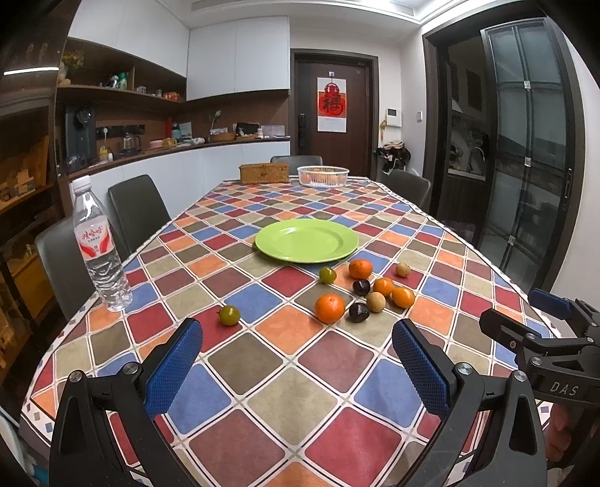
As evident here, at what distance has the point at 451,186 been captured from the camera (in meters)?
1.865

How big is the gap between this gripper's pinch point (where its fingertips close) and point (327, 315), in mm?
162

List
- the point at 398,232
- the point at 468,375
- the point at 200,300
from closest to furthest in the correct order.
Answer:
the point at 468,375
the point at 200,300
the point at 398,232

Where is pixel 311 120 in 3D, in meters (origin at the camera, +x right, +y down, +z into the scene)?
(0.161, -1.516, 2.294)

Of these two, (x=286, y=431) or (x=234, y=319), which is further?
(x=234, y=319)

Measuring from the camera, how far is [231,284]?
1.229 feet

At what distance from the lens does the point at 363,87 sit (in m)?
2.093

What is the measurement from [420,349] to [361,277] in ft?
0.973

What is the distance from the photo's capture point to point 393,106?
6.700 ft

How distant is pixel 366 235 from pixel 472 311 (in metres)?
0.320

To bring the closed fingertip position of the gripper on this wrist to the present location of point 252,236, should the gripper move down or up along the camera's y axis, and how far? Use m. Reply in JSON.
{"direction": "up", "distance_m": 0.078}

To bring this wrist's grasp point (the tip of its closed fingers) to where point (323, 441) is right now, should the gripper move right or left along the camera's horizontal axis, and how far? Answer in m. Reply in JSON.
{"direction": "right", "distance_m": 0.024}

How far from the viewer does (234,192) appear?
3.290ft

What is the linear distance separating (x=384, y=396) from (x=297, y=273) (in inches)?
10.14

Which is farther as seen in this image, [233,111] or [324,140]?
[324,140]

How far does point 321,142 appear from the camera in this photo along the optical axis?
95.30 inches

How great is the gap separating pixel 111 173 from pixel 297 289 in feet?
3.742

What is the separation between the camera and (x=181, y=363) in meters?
0.082

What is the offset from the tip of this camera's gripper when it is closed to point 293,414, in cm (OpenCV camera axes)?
(-0.4, 11.8, 5.3)

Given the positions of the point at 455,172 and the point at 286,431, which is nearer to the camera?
the point at 286,431

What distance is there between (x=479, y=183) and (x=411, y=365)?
276.2 centimetres

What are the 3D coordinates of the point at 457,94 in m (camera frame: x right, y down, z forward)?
(1.778, -1.781, 1.626)

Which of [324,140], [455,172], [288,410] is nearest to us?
[288,410]

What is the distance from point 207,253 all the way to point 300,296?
9.72 inches

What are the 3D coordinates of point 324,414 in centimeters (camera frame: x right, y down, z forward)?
(2.6, 15.4, 18.2)

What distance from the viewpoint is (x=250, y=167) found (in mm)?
1107

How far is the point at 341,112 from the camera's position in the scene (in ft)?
7.382
